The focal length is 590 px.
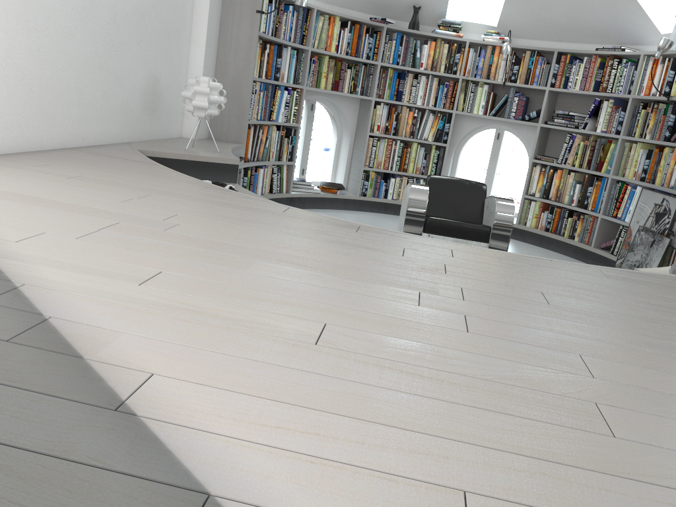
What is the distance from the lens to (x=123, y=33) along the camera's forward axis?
12.4 ft

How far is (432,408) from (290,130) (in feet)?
17.1

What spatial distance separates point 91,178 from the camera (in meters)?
2.64

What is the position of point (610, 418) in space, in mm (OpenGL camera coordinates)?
(528, -352, -1131)

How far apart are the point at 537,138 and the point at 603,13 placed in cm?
134

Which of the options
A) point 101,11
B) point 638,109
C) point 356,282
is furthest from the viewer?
point 638,109

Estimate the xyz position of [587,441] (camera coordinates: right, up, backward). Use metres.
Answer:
(0.44, -0.36, -1.03)

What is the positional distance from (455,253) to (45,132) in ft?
7.64

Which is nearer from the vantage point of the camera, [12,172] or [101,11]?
[12,172]

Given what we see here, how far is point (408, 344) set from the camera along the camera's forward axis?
1.33 metres

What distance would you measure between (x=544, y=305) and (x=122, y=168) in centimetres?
222

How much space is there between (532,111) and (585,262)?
1.83 meters

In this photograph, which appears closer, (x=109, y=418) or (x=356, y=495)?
(x=356, y=495)

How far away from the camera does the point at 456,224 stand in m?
4.49

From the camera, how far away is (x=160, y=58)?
4.34 meters

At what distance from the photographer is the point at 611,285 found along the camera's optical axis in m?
2.18

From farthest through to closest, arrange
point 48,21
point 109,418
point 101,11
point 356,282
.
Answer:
point 101,11, point 48,21, point 356,282, point 109,418

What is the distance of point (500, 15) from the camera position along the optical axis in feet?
20.8

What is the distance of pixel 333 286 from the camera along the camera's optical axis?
65.4 inches

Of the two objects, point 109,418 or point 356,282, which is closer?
point 109,418

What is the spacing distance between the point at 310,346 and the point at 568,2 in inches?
226

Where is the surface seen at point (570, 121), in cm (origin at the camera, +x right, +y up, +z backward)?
(240, 119, -604)

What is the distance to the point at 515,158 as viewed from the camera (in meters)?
30.2
